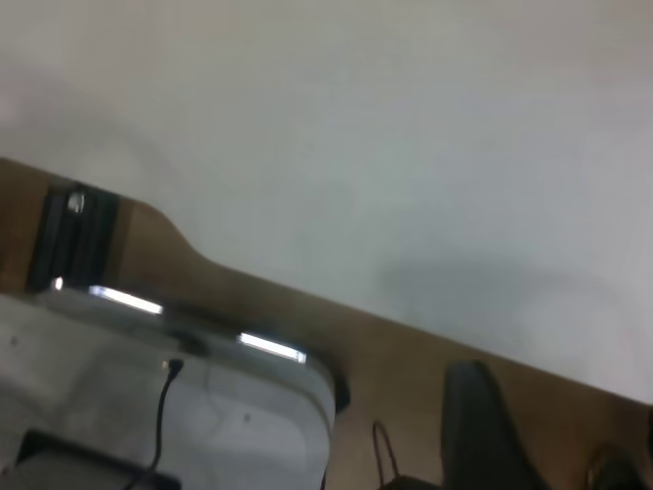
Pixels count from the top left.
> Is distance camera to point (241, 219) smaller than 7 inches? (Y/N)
N
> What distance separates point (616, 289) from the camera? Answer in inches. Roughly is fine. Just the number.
16
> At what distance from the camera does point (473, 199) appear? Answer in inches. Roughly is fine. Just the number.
17
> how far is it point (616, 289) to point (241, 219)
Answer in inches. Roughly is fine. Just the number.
10
